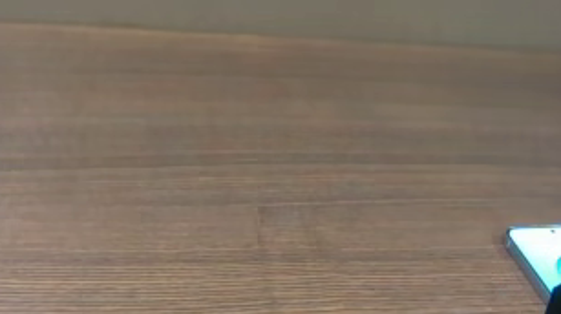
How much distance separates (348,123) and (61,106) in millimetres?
233

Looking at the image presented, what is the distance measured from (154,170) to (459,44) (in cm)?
41.6

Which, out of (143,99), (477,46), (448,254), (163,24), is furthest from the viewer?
(477,46)

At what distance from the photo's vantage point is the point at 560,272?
0.370 m

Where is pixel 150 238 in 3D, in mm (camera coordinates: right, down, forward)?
(-78, 48, 355)

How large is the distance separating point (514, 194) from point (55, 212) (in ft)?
1.052

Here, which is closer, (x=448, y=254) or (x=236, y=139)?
(x=448, y=254)

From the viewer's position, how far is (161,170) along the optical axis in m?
0.412

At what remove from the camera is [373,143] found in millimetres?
476

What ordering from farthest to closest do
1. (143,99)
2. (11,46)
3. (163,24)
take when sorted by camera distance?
(163,24) > (11,46) > (143,99)

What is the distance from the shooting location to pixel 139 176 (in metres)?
0.403

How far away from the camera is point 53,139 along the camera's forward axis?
16.63 inches

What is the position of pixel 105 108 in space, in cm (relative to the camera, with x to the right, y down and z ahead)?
(-14.0, -3.9, 46.6)

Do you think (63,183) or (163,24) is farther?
(163,24)

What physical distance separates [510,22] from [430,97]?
0.632 ft

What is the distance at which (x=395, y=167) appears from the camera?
453 millimetres

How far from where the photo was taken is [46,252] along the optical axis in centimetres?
33.5

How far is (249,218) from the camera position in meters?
0.383

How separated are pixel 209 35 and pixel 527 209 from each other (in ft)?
1.127

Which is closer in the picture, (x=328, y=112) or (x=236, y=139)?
(x=236, y=139)

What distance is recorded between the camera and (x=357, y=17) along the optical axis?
0.635 m

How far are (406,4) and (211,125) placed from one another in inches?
11.45

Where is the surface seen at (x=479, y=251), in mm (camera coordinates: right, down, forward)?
(126, 59, 388)
